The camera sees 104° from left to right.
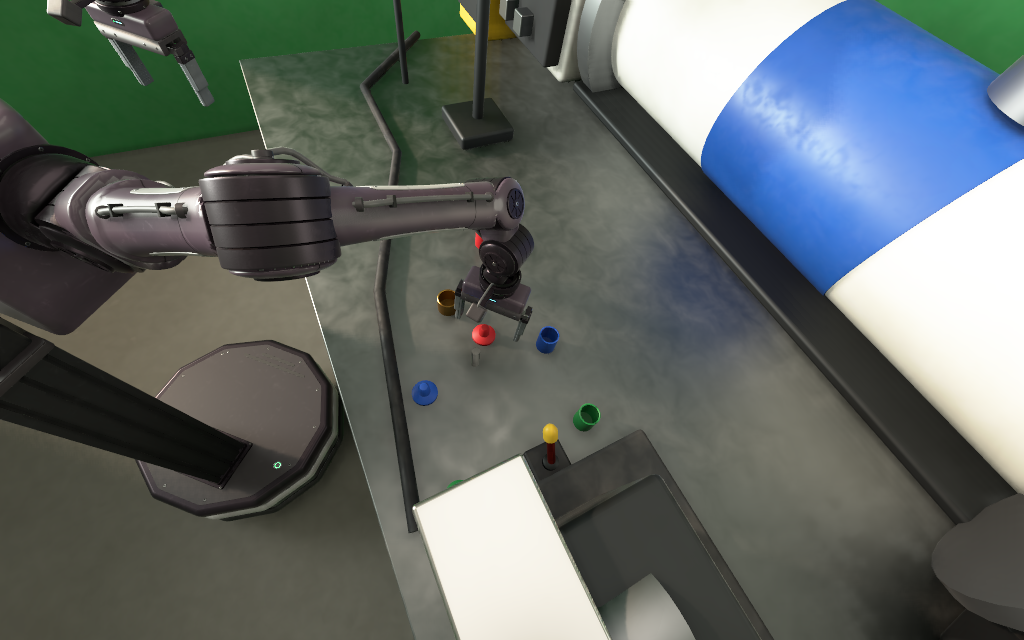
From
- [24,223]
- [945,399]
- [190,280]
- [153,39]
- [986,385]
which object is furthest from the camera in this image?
[190,280]

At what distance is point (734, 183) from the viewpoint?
0.969 meters

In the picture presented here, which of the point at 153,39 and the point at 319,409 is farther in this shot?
the point at 319,409

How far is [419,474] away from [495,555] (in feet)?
1.140

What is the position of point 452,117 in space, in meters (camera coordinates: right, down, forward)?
(-0.164, -0.559, 1.107)

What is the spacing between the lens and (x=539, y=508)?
1.274 feet

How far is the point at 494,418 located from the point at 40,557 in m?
1.497

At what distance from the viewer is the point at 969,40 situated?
1.767 meters

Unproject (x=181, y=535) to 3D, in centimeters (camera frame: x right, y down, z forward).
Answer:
(-101.7, 66.3, 123.4)

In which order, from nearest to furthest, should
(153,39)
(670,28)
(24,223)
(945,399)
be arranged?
(24,223), (153,39), (945,399), (670,28)

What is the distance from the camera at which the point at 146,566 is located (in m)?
1.187

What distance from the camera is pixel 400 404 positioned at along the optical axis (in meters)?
0.709

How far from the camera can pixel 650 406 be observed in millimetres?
790

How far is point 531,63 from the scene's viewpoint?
4.492 ft

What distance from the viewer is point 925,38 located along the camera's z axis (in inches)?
29.33

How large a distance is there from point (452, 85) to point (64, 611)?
1877mm

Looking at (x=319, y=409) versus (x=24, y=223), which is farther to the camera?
(x=319, y=409)

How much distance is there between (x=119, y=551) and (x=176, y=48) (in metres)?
1.414

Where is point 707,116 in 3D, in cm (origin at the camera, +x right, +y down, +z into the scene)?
(46.7, -48.6, 95.7)

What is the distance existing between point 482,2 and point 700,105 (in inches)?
21.84

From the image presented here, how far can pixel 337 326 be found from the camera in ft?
2.612

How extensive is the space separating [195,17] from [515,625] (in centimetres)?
245.5
